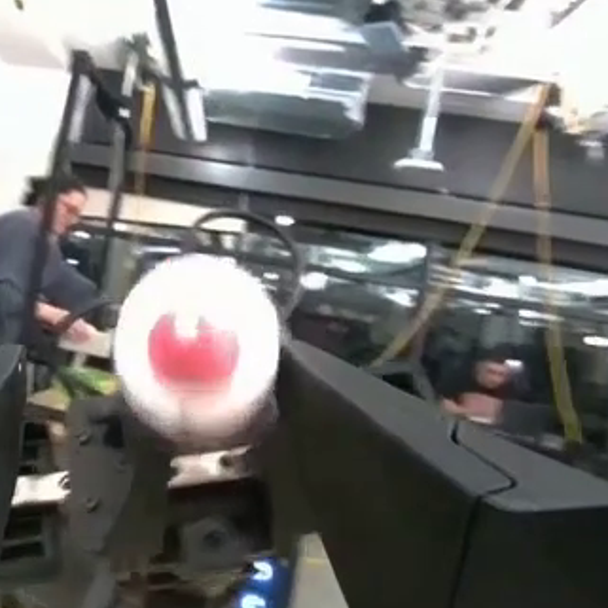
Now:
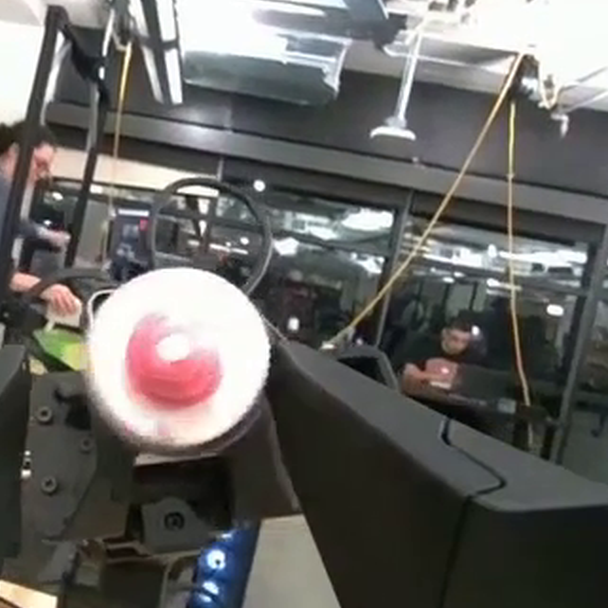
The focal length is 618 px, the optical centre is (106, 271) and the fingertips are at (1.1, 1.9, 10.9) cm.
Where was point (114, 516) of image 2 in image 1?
[150, 531]
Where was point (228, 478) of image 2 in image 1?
[266, 500]
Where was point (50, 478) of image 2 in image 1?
[90, 496]
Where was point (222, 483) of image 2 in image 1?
[260, 505]
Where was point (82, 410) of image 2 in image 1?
[117, 427]
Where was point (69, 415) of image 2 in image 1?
[106, 435]
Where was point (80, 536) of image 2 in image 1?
[120, 563]
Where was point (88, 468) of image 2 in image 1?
[124, 486]
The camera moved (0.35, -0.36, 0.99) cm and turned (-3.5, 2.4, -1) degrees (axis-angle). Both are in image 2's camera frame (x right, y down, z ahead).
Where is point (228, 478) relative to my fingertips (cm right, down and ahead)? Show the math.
In image 1: (266, 500)
Lens distortion: small
Without the rotation = (266, 500) rotated by (3.5, -2.4, 1) degrees = (232, 458)
Shift in y = 458 - 478 = -20 px
Pixels from centre = 458 - 271 = 187 px
Depth = (focal length * move down - pixels from centre * move ahead) / shift = (618 * (-0.36) - 187 * 0.99) / (-20) = (-222.48 - 185.13) / (-20) = -407.61 / (-20) = 20.4 cm
Right of the camera = (x - centre x) * depth / focal length = (228 - 106) * 20.4 / 618 = 4.0 cm
Down from the camera = (y - centre y) * depth / focal length = (478 - 271) * 20.4 / 618 = 6.8 cm
From the fingertips = (right, down, depth) - fingertips = (4.0, 6.8, 20.4) - (1.1, 1.9, 10.9) = (2.9, 4.9, 9.5) cm
If I closed now, would that point be between the fingertips? no
